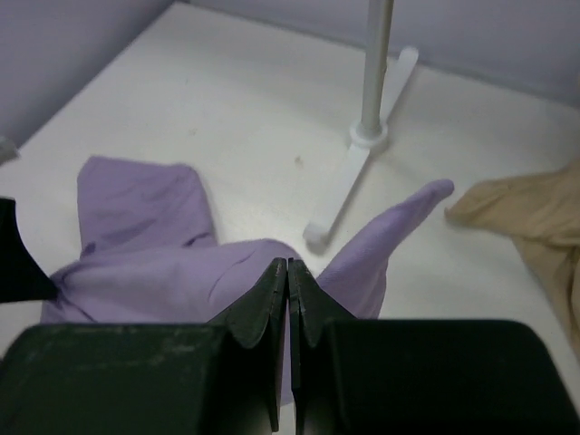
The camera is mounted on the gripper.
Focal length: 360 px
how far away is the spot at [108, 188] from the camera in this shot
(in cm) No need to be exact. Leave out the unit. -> 54
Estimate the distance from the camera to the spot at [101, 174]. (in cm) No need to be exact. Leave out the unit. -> 56
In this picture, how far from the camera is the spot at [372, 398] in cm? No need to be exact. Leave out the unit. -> 3
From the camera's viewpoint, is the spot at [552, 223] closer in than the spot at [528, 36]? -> Yes.
